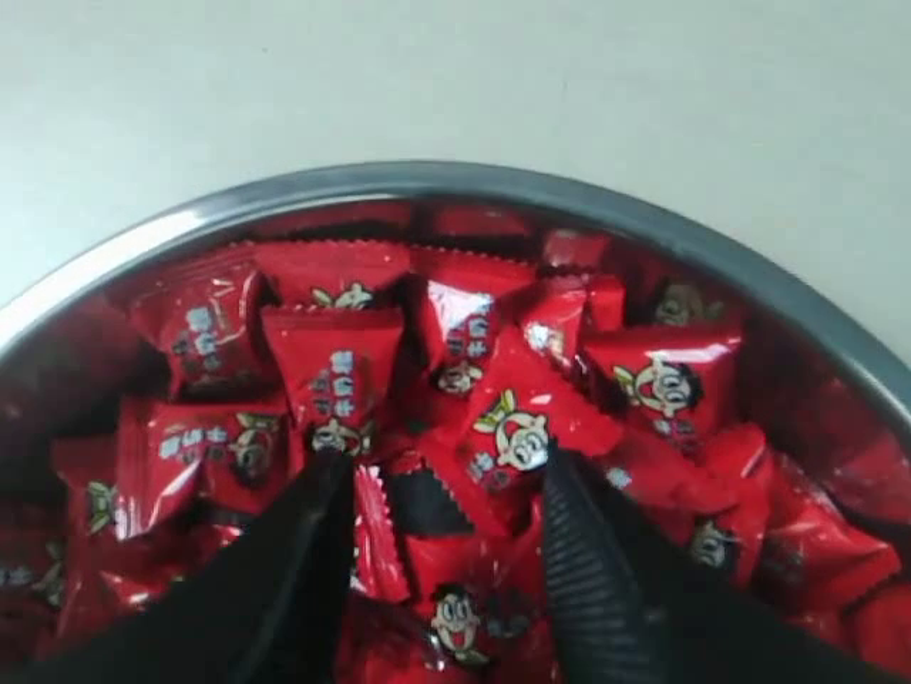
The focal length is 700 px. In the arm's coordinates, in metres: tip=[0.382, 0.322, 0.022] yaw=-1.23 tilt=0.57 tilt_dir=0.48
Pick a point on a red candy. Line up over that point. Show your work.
Red candy: at (323, 274)
Spot straight below the gripper: (455, 493)
Error right in the picture ≈ -0.027 m
Error up in the picture ≈ 0.041 m
Picture right, in the arm's axes = (cos(yaw), sin(yaw)) = (cos(-1.23), sin(-1.23)) = (0.334, -0.942)
Picture up, in the arm's axes = (-sin(yaw), cos(yaw)) = (0.942, 0.334)
Move = error right × picture right + error up × picture up = -0.027 × (0.334, -0.942) + 0.041 × (0.942, 0.334) = (0.030, 0.039) m
New position = tip + move = (0.382, 0.322) + (0.030, 0.039) = (0.412, 0.361) m
Distance to move = √(0.030² + 0.039²) = 0.049 m
Already lined up (within 0.02 m)? 0.049 ≥ 0.02, so no
